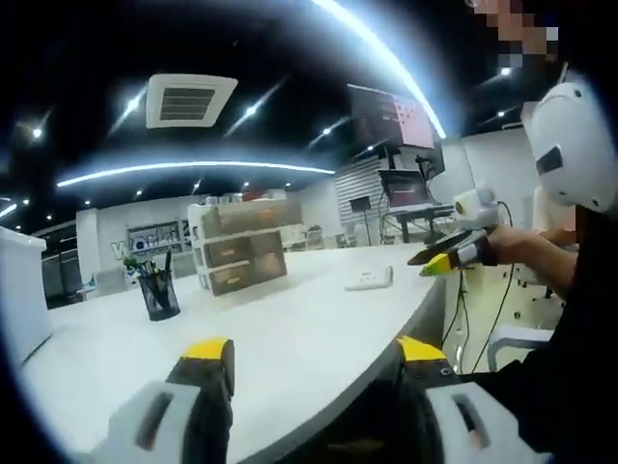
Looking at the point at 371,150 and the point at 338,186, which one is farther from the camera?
the point at 338,186

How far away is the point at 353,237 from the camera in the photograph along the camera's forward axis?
501.4 cm

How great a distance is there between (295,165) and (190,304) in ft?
16.72

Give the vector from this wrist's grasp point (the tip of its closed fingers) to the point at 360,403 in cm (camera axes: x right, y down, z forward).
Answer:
(4.4, 8.6, 0.9)

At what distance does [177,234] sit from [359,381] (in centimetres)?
550.2

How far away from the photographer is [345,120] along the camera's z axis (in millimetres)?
3307

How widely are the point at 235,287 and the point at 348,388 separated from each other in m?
0.41

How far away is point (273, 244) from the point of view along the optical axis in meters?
0.56

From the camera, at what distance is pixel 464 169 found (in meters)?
3.58

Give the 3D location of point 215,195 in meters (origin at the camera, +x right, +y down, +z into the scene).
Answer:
(-2.805, -1.412, 5.293)

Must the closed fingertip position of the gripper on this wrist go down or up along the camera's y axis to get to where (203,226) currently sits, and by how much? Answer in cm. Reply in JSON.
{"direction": "up", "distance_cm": 9.3}

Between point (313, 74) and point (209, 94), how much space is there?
4.476 feet

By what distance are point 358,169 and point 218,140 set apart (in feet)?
12.63

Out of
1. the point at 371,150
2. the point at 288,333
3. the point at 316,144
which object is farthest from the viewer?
the point at 371,150

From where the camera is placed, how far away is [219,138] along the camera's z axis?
2958 mm

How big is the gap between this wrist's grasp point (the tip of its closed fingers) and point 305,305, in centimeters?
21.1

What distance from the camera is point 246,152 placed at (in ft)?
12.27

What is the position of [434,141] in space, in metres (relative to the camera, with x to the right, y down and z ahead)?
(0.785, -0.668, 1.026)

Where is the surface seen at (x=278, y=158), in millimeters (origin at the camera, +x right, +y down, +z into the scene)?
(-800, -2010, 4389)

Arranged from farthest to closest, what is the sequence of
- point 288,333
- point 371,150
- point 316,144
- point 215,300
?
point 371,150
point 316,144
point 215,300
point 288,333

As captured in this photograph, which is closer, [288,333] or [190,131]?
[288,333]

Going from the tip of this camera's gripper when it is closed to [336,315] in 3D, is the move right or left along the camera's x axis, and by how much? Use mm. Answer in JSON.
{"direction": "right", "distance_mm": 35}

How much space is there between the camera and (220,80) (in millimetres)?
1339

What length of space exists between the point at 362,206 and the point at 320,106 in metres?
3.13

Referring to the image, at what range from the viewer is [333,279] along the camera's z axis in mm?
471

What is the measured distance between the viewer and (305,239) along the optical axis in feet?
13.87

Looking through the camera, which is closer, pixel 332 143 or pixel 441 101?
pixel 441 101
